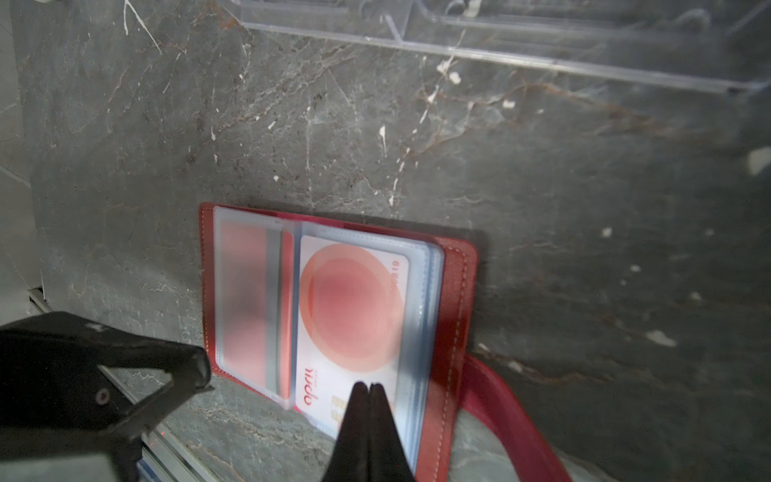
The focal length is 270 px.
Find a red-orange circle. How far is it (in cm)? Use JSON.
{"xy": [351, 305], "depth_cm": 11.6}
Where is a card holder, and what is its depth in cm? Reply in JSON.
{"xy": [448, 258], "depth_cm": 9.8}
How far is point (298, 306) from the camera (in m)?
0.132
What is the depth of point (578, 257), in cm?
8.5
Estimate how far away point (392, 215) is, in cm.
11.5
